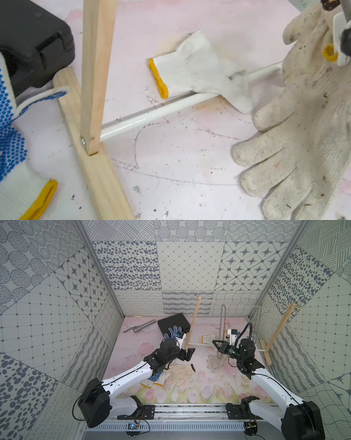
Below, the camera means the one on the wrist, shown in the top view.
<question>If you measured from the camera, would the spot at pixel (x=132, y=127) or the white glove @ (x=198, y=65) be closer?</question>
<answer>Going with the spot at pixel (x=132, y=127).</answer>
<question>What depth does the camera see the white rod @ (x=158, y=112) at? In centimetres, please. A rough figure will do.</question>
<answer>Its depth is about 34 cm.</answer>
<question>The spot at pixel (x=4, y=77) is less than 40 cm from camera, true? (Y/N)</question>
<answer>Y</answer>
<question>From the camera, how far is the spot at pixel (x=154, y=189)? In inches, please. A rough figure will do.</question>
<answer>About 12 in from the camera.</answer>
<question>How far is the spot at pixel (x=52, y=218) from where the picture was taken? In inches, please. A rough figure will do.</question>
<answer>I'd estimate 11 in.</answer>
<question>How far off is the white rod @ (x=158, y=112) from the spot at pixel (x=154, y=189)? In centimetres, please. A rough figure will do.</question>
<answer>Close to 9 cm.</answer>
